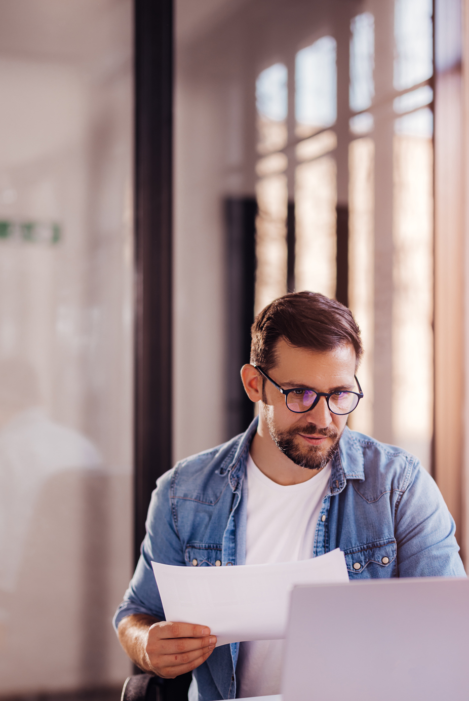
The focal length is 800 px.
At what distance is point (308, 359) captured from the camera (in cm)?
163

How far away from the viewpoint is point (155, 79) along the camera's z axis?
283 cm

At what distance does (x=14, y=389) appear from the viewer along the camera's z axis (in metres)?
2.63

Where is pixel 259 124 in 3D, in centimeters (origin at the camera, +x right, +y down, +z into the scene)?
(9, -83, 296)

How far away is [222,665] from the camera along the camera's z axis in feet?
5.20

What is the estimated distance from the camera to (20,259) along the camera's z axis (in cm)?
267

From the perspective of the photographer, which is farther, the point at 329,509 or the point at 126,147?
the point at 126,147

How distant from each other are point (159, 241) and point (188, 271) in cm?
15

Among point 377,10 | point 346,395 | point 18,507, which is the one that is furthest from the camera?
point 377,10

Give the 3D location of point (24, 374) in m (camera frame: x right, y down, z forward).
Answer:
(-0.70, 0.08, 2.65)

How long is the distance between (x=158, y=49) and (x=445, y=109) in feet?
3.70

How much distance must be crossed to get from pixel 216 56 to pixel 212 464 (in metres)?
1.73

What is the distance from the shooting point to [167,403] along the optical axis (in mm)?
2814

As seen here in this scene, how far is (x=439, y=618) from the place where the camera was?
1.03 m

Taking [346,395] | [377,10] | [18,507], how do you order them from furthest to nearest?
[377,10], [18,507], [346,395]

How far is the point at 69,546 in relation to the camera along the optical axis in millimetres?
2682

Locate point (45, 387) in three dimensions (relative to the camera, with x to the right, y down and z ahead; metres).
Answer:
(-0.63, 0.12, 2.68)

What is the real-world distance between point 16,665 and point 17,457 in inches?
26.6

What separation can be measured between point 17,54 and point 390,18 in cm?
142

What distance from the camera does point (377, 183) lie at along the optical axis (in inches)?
122

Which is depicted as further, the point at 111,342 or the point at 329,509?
the point at 111,342

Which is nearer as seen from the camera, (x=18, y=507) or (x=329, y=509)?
(x=329, y=509)

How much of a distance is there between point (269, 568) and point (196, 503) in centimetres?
52
